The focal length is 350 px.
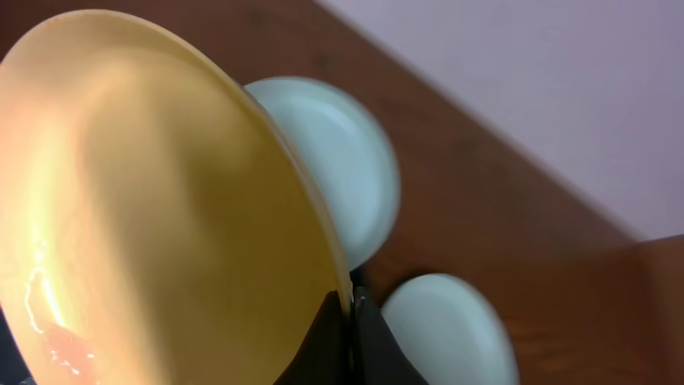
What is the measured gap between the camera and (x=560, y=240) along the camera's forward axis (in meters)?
0.60

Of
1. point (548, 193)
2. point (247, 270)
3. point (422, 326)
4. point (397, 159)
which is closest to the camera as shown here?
point (247, 270)

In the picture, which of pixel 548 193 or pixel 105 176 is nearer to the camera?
pixel 105 176

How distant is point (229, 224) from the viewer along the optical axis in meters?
0.12

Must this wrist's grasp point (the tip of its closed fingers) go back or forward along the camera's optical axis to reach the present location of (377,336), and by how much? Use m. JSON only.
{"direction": "back", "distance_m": 0.028}

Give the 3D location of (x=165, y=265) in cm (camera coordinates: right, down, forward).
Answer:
(-6.5, 2.8, 12.9)

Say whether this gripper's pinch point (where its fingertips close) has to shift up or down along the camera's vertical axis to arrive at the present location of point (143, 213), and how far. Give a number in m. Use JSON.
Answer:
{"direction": "up", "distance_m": 0.026}

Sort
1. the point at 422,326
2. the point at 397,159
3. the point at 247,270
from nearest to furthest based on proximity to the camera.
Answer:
the point at 247,270 < the point at 422,326 < the point at 397,159

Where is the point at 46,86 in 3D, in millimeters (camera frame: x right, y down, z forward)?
(-110, -39, 129)

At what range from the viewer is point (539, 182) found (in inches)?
25.34

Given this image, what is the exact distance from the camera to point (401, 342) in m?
0.34

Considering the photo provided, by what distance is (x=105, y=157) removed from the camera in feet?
0.44

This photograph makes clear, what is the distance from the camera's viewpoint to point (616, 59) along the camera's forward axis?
451mm

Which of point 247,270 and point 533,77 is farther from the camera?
point 533,77

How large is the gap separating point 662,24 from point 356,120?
15.02 inches

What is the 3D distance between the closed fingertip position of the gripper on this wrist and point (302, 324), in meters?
0.02

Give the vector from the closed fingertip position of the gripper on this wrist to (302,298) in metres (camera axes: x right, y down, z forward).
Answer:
(-0.011, -0.002, 0.010)

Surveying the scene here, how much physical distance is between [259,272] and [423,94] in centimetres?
49.3

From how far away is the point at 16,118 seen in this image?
135mm

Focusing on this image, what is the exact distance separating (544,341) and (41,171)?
567mm

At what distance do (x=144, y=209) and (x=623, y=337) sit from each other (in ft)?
2.52

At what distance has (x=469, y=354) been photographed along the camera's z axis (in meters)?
0.38

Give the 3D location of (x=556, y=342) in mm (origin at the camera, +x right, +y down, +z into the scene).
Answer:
(307, 214, 485)

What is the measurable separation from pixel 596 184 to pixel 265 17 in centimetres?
63.9

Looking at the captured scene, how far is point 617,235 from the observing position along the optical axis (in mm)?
739

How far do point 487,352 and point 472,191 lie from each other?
0.23 meters

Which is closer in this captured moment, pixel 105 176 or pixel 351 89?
pixel 105 176
